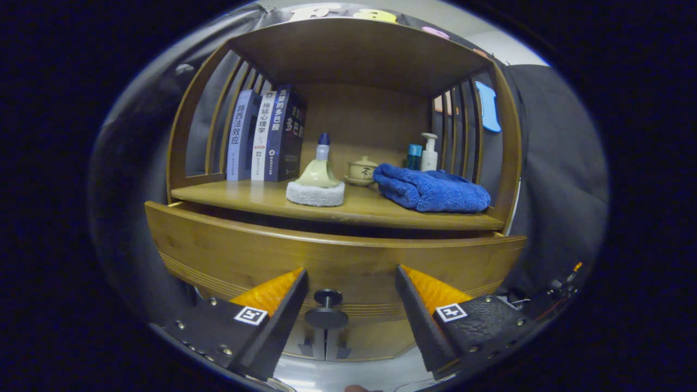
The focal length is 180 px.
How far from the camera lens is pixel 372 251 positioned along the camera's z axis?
0.466 feet

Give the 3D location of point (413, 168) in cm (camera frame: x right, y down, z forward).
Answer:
(16.4, -10.7, 45.1)

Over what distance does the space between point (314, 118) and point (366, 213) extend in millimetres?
439

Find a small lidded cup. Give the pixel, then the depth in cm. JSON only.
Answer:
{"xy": [362, 170], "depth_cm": 40.3}

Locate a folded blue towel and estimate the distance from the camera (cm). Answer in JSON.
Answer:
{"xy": [430, 189], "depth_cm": 21.1}

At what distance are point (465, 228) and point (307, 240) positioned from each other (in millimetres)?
197

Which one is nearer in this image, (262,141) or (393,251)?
(393,251)

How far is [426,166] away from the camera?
435 millimetres

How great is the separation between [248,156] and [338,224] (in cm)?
31.1

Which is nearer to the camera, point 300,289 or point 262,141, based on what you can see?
point 300,289

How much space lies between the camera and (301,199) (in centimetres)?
20.2

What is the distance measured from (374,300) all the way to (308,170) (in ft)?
0.619

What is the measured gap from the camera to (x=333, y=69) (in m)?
0.360

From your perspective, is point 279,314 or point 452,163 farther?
point 452,163

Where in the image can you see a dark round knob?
(326, 307)

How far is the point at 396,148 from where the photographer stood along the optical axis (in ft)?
1.691

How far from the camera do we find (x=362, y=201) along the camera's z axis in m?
0.264

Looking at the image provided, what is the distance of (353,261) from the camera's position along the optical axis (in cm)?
14.2

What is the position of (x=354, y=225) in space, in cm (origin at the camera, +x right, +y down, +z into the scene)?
(0.3, 2.7, 19.2)

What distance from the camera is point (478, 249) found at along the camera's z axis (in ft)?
0.510
